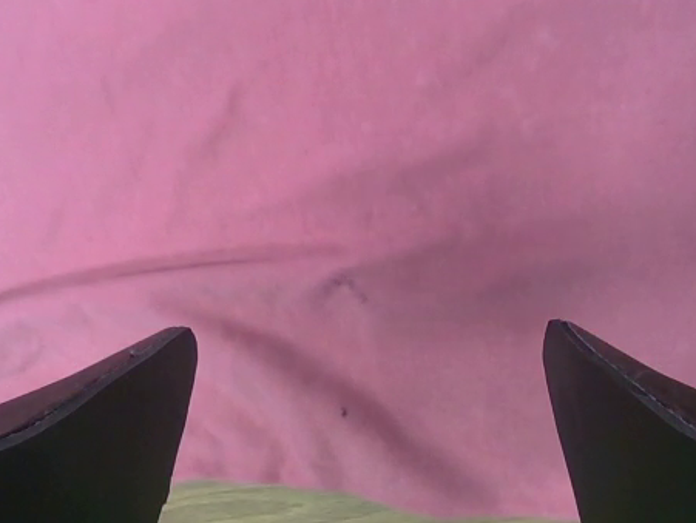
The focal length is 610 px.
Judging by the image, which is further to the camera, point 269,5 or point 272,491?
point 272,491

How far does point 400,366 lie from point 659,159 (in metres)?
0.117

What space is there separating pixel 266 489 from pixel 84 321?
0.345 ft

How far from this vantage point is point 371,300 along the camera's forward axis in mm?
229

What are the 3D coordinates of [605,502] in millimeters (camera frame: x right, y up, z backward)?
(46, -43, -106)

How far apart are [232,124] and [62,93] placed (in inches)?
2.84

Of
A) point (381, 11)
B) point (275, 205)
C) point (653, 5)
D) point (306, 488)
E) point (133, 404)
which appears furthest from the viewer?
point (306, 488)

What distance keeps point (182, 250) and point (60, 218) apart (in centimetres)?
5.5

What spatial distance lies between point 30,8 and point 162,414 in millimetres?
189

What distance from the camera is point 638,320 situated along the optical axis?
0.675 feet

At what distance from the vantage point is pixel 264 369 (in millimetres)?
248

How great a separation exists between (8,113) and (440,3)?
0.581 feet

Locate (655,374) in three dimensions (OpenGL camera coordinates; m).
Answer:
(0.053, -0.020, -0.102)

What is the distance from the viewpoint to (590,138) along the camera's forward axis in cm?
19.7

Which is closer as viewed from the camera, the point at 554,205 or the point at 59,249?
the point at 554,205

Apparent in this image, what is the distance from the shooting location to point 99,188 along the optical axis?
249 millimetres

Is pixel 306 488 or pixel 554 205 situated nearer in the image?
pixel 554 205

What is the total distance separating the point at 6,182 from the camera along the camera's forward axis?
26.0cm

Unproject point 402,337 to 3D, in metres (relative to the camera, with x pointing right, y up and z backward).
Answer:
(0.021, -0.028, -0.230)

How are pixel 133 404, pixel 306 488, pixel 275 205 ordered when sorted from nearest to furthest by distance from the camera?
pixel 133 404
pixel 275 205
pixel 306 488

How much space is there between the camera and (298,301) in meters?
0.238

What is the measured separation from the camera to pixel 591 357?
11.3cm

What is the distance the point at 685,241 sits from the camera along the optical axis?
0.643ft
